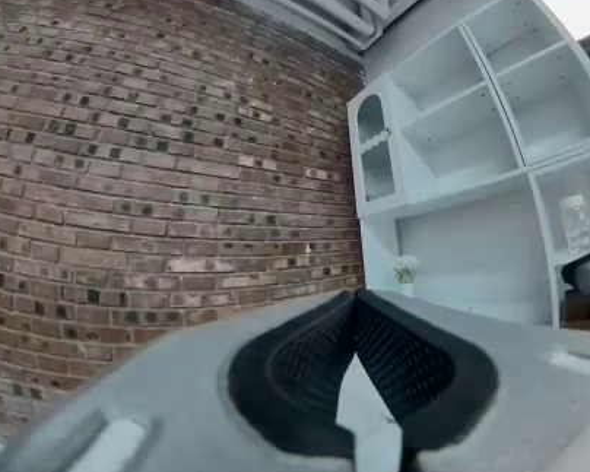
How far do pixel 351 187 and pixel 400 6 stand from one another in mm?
1349

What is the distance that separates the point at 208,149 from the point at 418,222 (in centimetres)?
98.9

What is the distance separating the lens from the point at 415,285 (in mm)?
993

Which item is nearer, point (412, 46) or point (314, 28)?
point (412, 46)

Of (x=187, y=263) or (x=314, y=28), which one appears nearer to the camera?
(x=187, y=263)

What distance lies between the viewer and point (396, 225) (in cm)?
106.5

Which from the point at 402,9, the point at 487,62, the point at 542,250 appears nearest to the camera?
the point at 487,62

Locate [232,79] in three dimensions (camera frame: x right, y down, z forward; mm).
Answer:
(-325, -689, 874)

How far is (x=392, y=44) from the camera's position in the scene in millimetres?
1081

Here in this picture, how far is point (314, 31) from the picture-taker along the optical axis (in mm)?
1110

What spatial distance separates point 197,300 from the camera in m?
0.779

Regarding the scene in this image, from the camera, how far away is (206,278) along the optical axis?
79.8 cm

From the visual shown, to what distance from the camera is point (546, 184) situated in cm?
38.8

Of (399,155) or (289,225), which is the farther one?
(289,225)

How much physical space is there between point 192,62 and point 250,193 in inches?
25.63

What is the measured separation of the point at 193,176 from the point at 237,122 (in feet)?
0.981

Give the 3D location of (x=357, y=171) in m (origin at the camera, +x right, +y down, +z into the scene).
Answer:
(0.282, -0.297, 0.966)

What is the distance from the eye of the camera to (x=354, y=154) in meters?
0.980

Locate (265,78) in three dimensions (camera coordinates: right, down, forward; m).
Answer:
(-0.191, -0.767, 0.948)

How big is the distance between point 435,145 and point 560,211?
59.7 centimetres

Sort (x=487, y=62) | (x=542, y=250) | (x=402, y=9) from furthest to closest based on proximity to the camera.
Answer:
(x=402, y=9) > (x=542, y=250) > (x=487, y=62)

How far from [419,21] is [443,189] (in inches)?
47.77

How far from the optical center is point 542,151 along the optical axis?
1.350 feet
